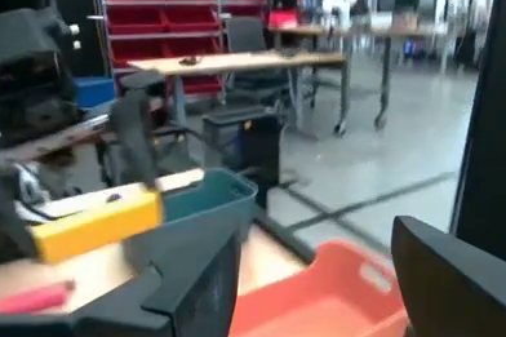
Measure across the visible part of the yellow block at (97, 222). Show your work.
Real span ≈ 2.5 cm
Edge pixels: (92, 207), (105, 244)
Span in the image = sqrt((105 - 92)^2 + (244 - 207)^2) = 39 px
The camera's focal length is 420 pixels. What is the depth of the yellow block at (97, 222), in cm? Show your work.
Distance from the camera = focal length * real span / span in the image = 420 * 2.5 / 39 = 26.9 cm
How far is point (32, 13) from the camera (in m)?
0.27
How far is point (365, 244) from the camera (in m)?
2.18
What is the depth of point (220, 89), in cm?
439.8
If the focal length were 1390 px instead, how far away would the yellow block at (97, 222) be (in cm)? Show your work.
Distance from the camera = focal length * real span / span in the image = 1390 * 2.5 / 39 = 89.1 cm
